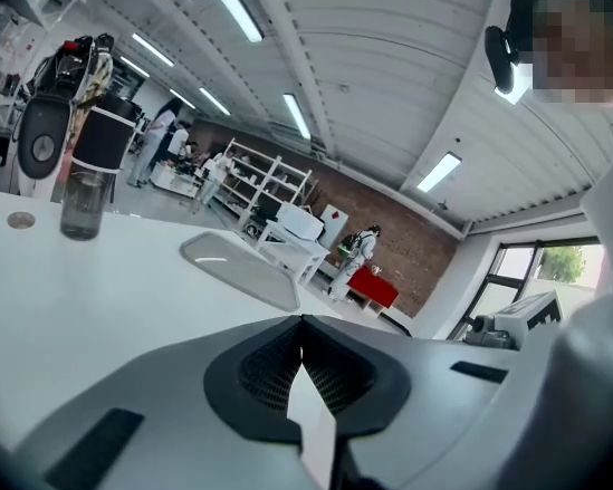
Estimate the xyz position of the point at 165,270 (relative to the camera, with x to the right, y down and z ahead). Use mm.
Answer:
(-281, 57, 279)

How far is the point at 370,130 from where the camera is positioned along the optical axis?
237.6 centimetres

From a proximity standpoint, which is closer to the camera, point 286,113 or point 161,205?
point 161,205

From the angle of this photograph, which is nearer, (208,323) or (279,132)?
(208,323)

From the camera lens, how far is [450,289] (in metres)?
2.74

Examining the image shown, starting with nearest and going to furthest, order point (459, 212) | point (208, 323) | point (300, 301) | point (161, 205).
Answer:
point (208, 323)
point (300, 301)
point (161, 205)
point (459, 212)

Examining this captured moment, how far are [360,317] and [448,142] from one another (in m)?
3.02

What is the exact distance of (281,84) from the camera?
2227 mm

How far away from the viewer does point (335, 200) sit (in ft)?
13.06

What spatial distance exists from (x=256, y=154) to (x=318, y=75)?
317.0cm

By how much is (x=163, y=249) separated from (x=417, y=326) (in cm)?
427.3

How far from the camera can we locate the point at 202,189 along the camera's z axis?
288.8 cm

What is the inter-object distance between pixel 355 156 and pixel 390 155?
3.215 ft

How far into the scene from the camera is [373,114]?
6.541ft

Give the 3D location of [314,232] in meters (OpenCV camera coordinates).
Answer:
(0.085, -0.132, 1.818)

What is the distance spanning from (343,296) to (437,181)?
2.52m

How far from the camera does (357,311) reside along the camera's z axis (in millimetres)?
3015

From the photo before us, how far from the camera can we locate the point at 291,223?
5.454 feet

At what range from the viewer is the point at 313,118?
9.538 ft

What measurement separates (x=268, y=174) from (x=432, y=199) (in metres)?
3.88

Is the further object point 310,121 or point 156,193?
point 310,121

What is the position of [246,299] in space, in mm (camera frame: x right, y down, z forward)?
(-140, 130, 376)

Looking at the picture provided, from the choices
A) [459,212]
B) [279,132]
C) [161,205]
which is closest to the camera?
[161,205]
